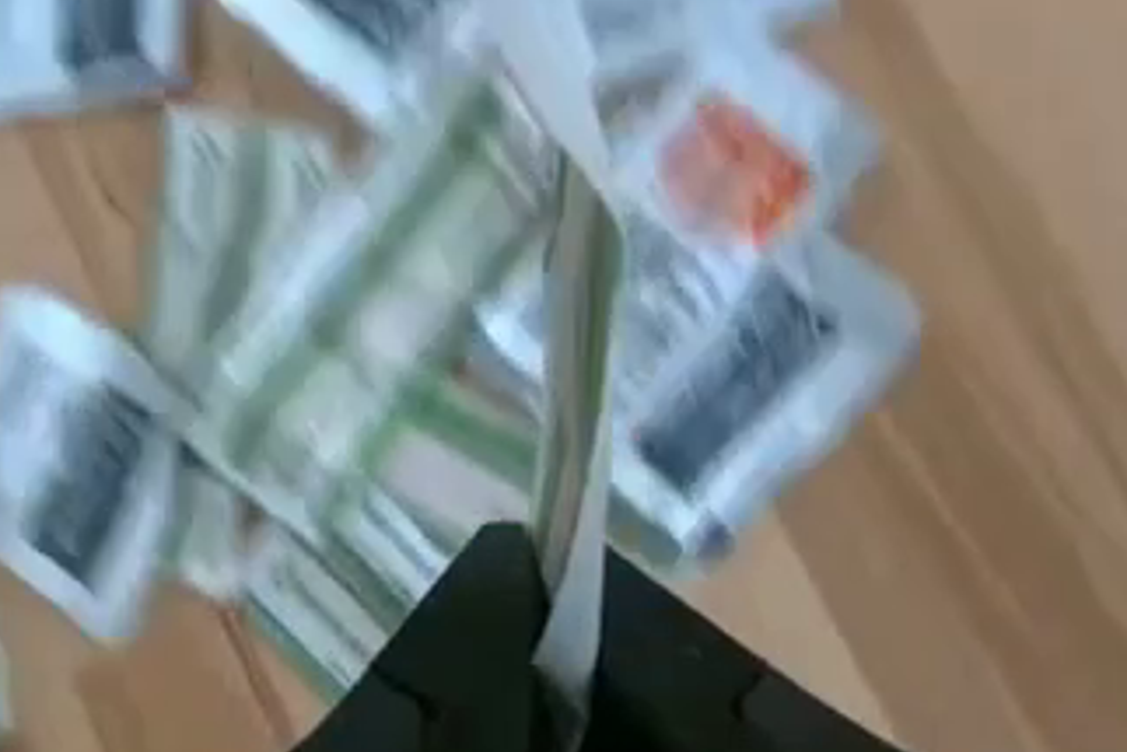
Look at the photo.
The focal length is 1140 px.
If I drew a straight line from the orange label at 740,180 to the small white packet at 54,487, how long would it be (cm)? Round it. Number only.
14

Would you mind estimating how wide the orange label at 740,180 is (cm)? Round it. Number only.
2

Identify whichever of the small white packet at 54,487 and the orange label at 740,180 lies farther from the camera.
small white packet

